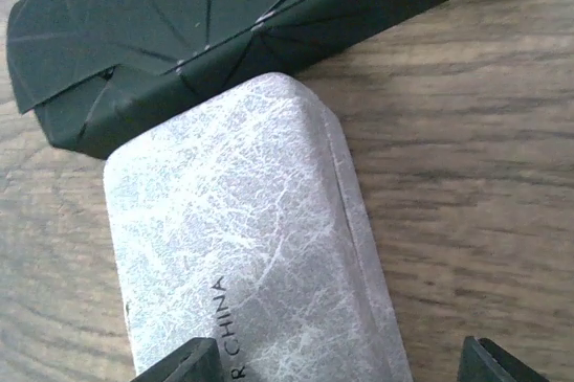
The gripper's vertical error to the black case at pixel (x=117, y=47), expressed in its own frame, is 2.6 inches up.
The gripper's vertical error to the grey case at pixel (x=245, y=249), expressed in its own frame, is 0.9 inches up.
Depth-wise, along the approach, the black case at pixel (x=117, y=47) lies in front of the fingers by 2.1 inches.
